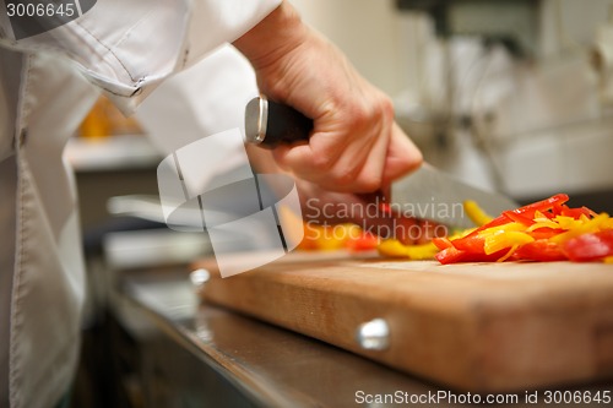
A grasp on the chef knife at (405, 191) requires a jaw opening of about 1.8 inches.
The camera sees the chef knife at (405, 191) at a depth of 33.2 inches.
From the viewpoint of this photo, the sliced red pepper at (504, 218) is 28.5 inches away.
